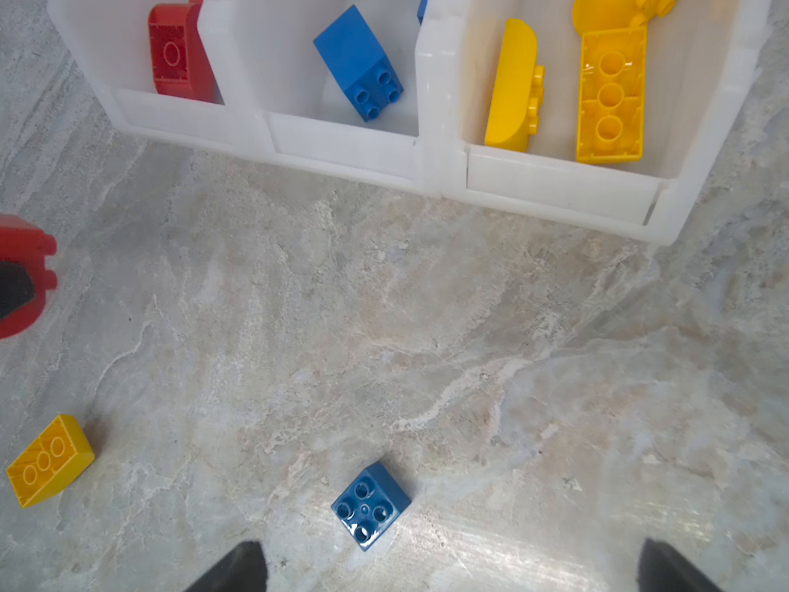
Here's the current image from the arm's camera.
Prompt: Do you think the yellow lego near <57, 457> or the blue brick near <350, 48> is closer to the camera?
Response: The blue brick

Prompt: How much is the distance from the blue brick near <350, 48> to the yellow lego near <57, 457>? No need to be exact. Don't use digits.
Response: Thirteen inches

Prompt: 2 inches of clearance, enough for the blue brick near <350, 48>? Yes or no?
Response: Yes

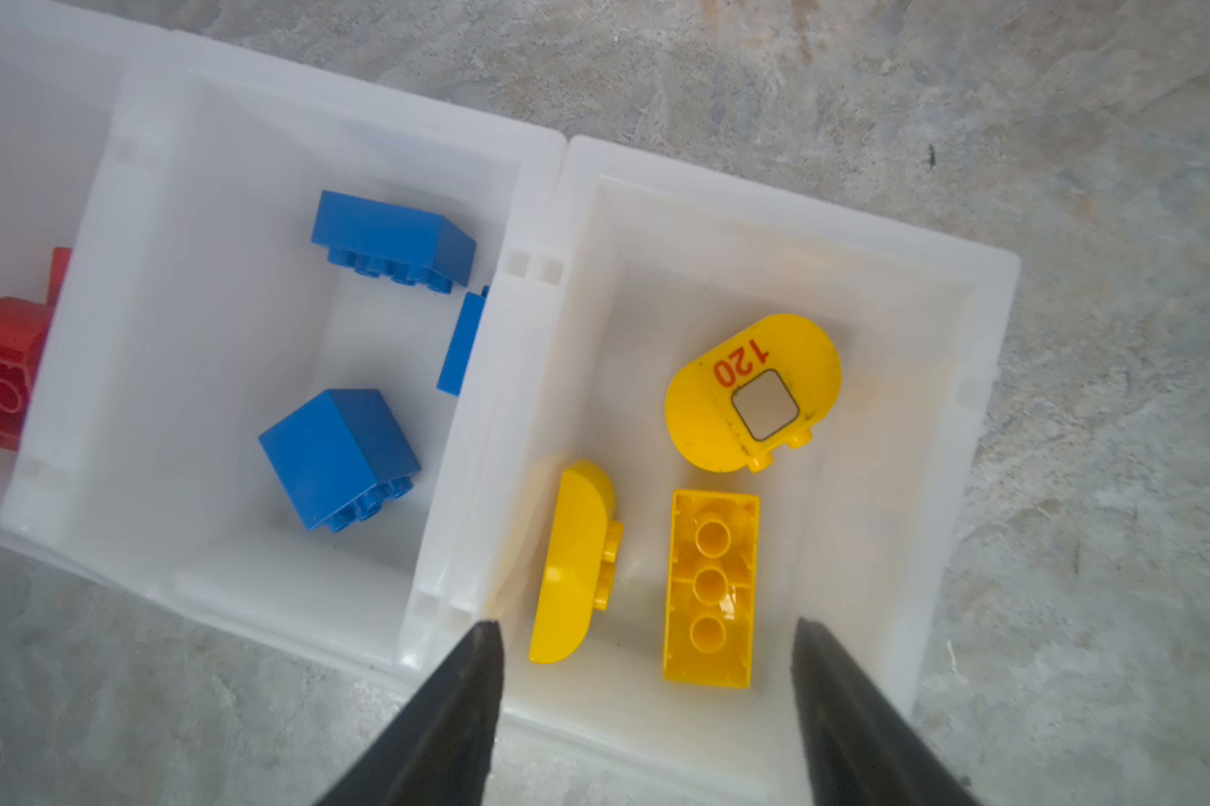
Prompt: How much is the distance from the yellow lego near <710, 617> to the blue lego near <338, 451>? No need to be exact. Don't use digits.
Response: Six inches

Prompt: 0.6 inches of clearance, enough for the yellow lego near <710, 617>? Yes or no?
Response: No

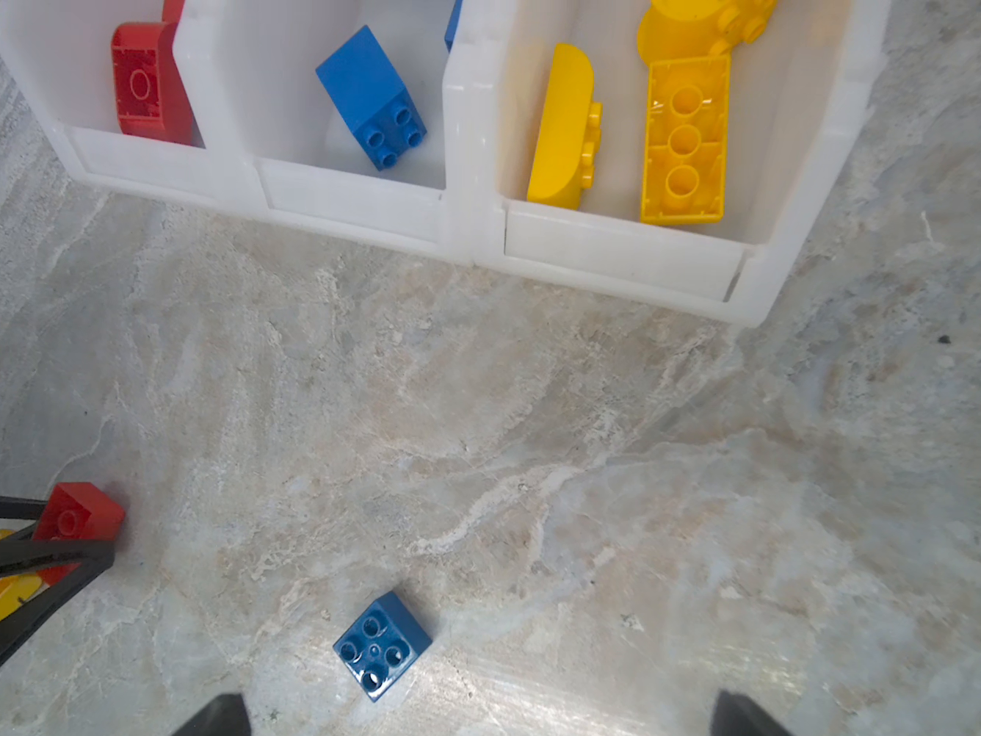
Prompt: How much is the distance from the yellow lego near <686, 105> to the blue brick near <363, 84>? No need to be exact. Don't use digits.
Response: Six inches

